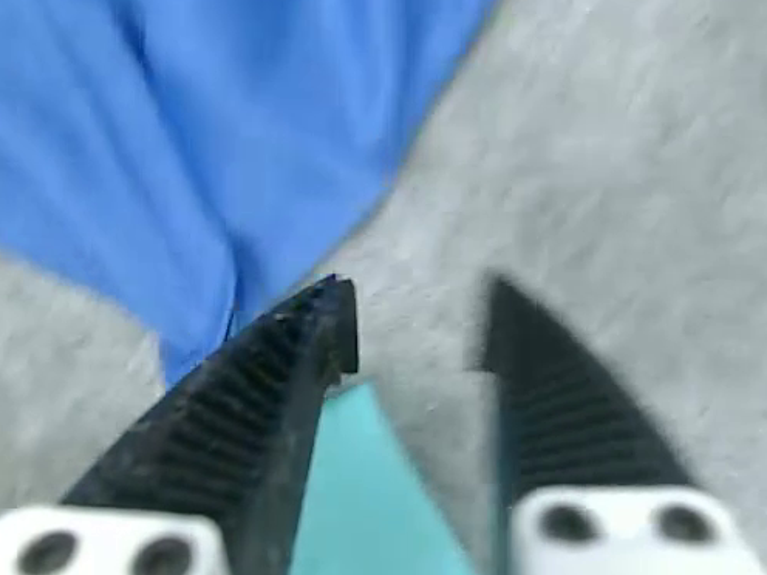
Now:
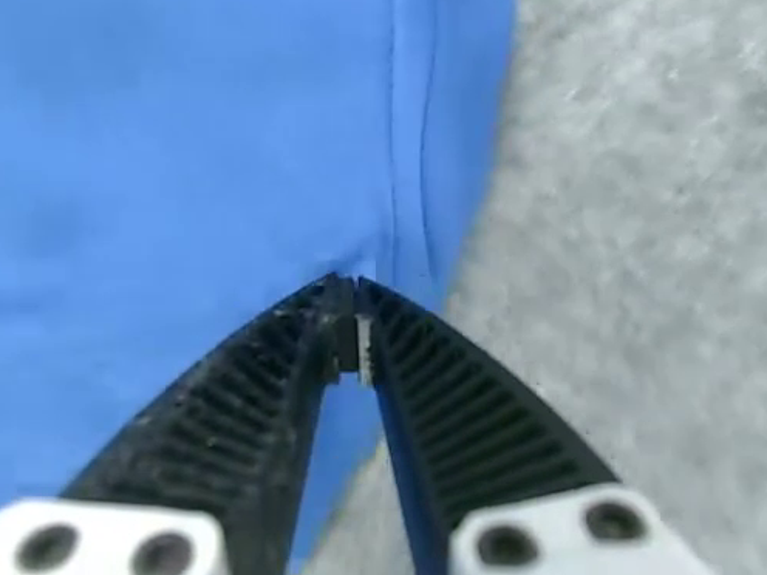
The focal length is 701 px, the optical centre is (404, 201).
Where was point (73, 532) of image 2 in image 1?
on the gripper
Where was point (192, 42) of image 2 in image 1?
out of view
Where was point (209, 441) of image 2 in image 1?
on the gripper
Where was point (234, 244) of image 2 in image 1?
out of view
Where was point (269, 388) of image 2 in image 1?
on the gripper
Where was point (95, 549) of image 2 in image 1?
on the gripper
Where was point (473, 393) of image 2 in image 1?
on the gripper
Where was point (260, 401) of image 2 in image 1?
on the gripper
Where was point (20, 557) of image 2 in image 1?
on the gripper
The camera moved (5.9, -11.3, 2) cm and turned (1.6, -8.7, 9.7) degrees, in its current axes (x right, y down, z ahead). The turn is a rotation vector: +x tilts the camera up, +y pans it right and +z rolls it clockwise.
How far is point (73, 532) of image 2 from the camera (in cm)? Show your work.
Same point in image 1: it moves with the camera, so can't triangulate
Depth by eye ≈ 7.4 cm
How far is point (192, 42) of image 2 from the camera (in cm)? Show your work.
Same point in image 1: out of view, so can't triangulate
Depth by eye ≈ 13.4 cm
